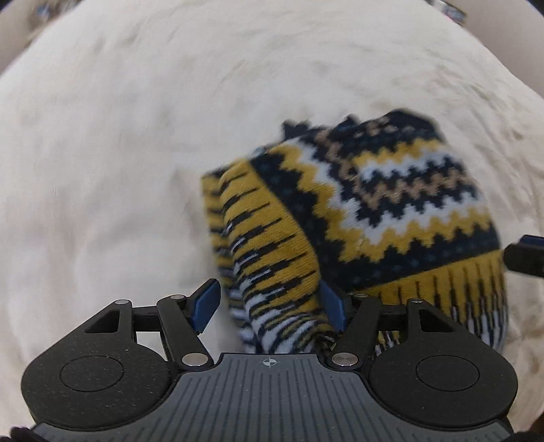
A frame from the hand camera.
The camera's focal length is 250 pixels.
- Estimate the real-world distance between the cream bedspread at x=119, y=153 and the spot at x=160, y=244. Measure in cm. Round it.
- 11 cm
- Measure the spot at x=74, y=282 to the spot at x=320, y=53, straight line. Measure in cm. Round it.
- 41 cm
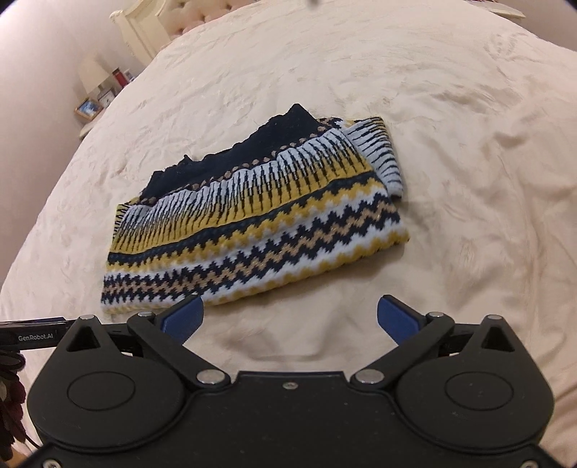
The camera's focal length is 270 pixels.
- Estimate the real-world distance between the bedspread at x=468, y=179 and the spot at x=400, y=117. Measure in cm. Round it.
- 14 cm
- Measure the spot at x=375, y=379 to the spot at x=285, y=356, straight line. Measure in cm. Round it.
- 19 cm
